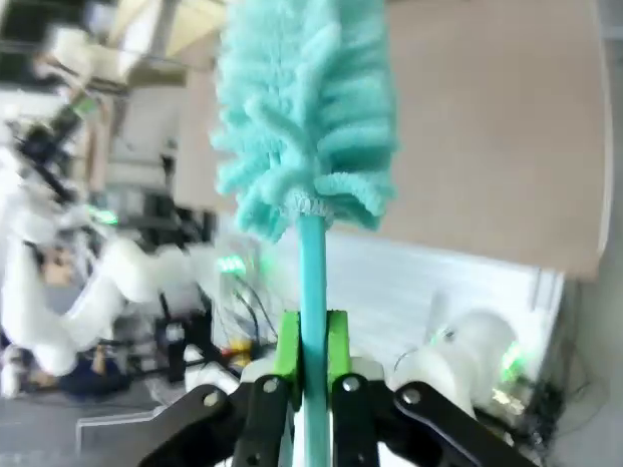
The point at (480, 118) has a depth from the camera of 47 cm.
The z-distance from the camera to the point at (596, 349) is 97 cm.
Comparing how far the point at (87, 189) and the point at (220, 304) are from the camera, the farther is the point at (87, 189).
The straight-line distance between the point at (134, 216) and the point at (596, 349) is 276 cm.
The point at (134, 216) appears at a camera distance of 239 cm.
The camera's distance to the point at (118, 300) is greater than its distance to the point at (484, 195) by 42 cm.
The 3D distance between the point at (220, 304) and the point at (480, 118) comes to 91 cm.
